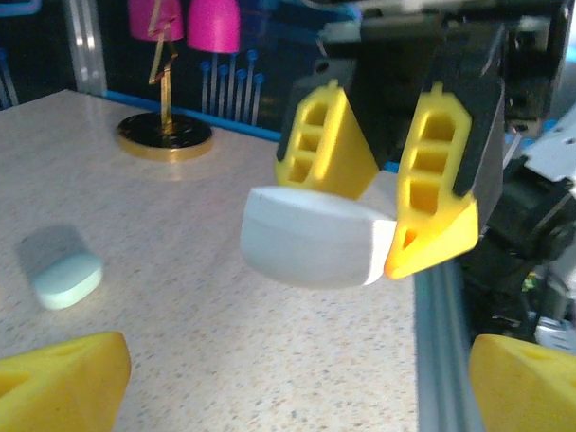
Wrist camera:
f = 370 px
the spot at pixel (x=424, y=144) observed depth (meters): 0.12
the spot at pixel (x=98, y=177) observed depth (meters): 0.51
the spot at pixel (x=277, y=48) observed depth (meters): 0.67
